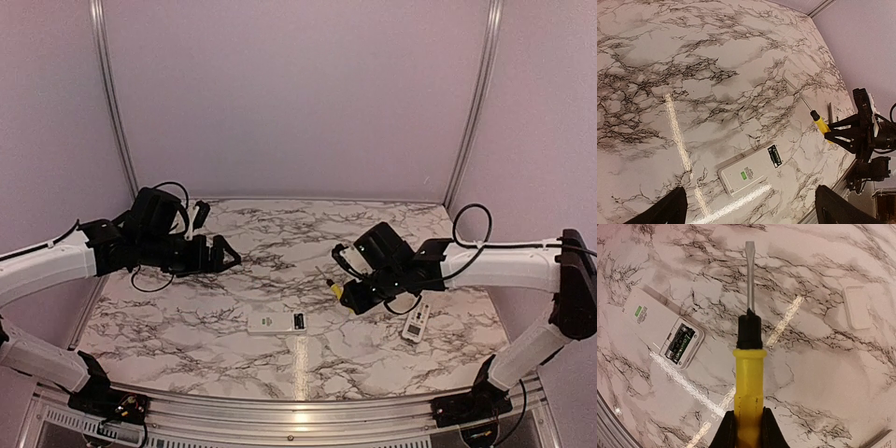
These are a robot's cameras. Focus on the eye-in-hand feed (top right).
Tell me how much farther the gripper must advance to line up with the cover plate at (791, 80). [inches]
14.3
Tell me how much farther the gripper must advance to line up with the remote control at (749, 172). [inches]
5.6
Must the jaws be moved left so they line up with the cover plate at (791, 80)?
No
